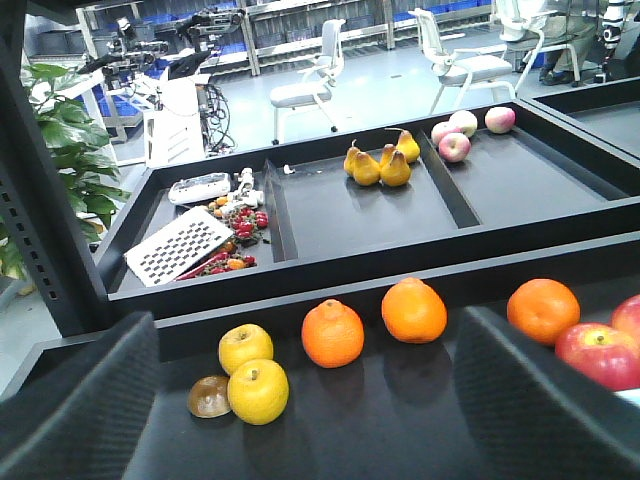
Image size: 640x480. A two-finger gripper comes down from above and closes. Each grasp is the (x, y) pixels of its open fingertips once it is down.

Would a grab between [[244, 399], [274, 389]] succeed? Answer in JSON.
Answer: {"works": false, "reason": "too_narrow"}

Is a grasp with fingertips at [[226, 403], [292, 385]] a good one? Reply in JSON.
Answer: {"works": true}

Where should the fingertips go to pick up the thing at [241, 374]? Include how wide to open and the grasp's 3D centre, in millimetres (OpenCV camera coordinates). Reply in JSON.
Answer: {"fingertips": [[226, 405], [291, 383]], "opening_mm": 90, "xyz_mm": [-66, 234, 665]}

